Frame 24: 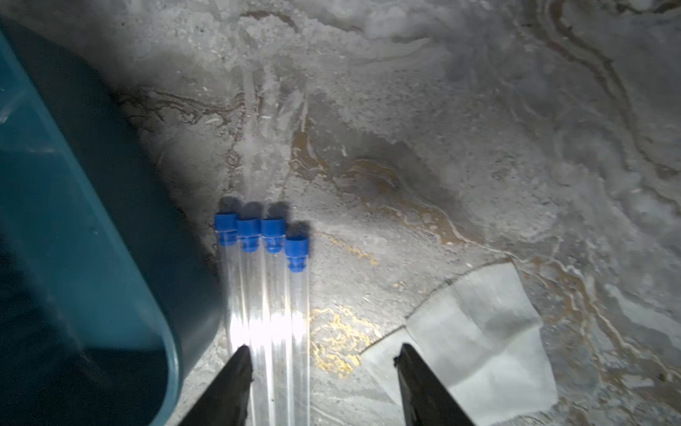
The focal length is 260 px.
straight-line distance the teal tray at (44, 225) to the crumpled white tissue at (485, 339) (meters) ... 0.327
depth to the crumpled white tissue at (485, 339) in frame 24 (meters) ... 0.168
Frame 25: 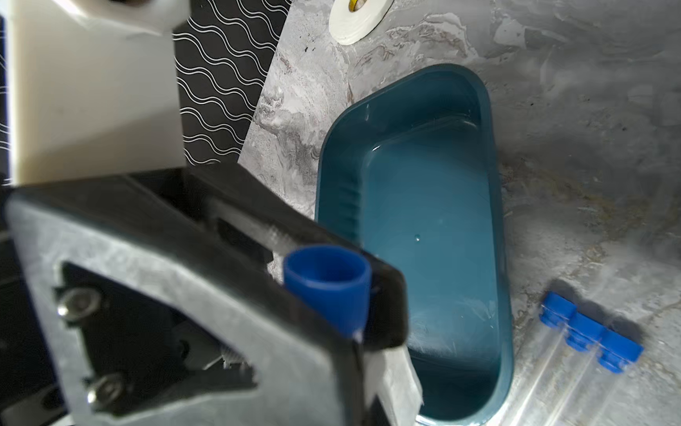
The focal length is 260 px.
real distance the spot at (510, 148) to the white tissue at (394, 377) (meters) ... 0.224
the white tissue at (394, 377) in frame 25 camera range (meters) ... 0.069
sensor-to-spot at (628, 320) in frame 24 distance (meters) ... 0.163
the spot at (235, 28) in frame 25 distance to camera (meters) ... 0.565
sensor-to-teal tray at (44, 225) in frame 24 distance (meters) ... 0.193
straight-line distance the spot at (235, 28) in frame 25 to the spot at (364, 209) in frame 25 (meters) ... 0.519
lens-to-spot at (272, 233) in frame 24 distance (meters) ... 0.166
